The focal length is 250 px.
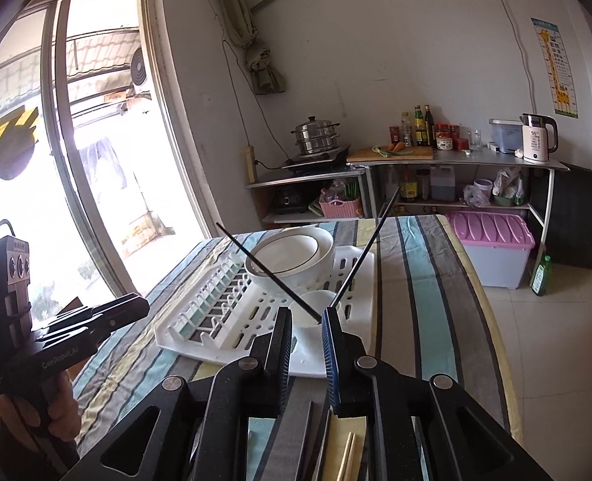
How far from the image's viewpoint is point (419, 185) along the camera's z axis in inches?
53.54

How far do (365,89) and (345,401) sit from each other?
1.680m

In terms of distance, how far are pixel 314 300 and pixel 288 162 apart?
115.6cm

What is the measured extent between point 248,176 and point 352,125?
0.758 metres

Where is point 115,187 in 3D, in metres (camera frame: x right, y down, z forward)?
(-1.999, -0.610, 2.164)

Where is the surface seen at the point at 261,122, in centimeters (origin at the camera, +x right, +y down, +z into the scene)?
(-23.9, -81.3, 156.6)

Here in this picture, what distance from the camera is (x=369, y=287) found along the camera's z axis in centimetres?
37.5

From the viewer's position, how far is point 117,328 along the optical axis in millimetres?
151

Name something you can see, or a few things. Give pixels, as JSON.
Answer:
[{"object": "window", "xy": [85, 144]}]

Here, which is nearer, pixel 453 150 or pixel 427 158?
pixel 427 158

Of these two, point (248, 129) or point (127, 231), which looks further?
point (127, 231)

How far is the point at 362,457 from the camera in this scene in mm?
165

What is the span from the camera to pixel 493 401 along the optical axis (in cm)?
15.8

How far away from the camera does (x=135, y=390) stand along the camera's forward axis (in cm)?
28.8

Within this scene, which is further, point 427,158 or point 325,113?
point 325,113

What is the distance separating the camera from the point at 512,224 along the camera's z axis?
99.6 centimetres

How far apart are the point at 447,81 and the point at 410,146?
508 mm

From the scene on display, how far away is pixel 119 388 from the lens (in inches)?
11.57
